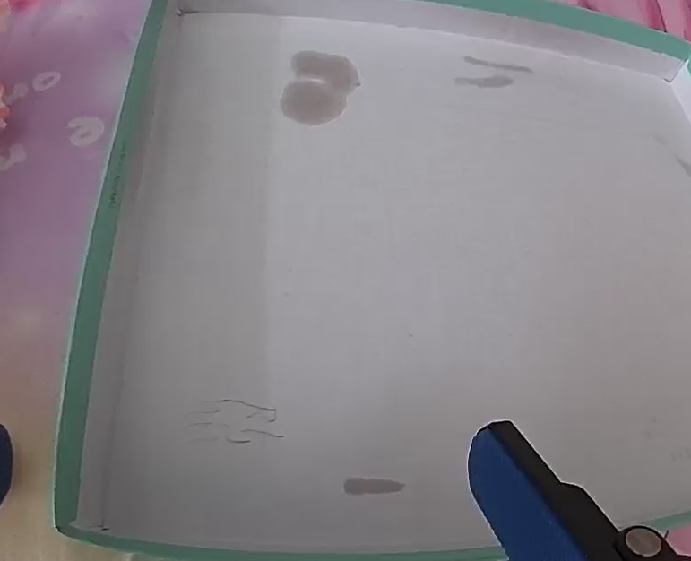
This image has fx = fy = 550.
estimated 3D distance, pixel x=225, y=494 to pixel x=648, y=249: 196 mm
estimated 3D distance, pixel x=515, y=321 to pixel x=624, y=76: 174 mm
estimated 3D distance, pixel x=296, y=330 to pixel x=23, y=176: 120 mm
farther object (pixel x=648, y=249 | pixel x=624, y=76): Pixel x=624, y=76
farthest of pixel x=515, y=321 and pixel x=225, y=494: Pixel x=515, y=321
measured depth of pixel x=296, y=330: 176 mm
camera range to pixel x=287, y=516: 152 mm
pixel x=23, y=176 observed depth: 183 mm
